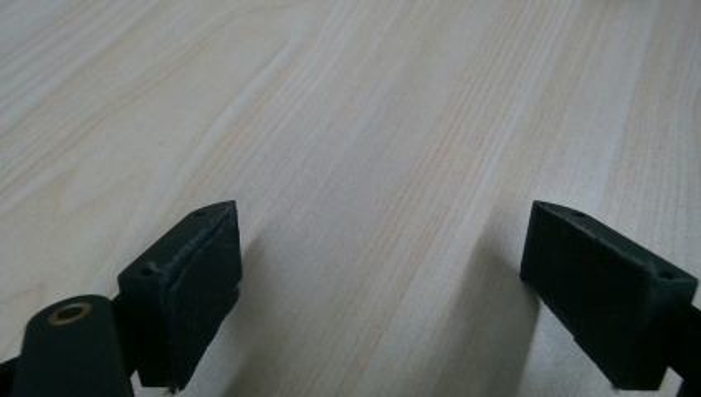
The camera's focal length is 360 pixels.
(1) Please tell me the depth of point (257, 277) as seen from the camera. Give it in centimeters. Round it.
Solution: 10
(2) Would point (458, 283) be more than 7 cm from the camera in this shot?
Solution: Yes.
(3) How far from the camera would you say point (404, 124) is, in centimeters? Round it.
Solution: 12
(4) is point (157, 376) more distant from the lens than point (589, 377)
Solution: No.
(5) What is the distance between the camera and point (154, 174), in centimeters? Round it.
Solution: 12
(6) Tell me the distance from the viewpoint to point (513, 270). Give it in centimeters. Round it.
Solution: 10
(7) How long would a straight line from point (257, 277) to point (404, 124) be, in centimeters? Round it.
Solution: 7
